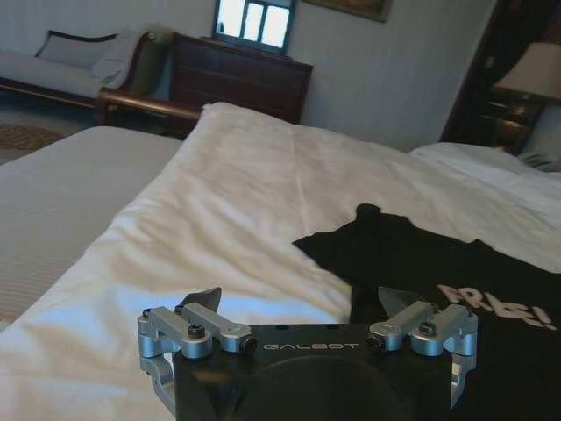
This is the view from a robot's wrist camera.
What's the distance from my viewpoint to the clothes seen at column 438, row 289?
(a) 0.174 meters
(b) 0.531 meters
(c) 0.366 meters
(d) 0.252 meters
b
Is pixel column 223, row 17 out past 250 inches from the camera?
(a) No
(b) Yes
a
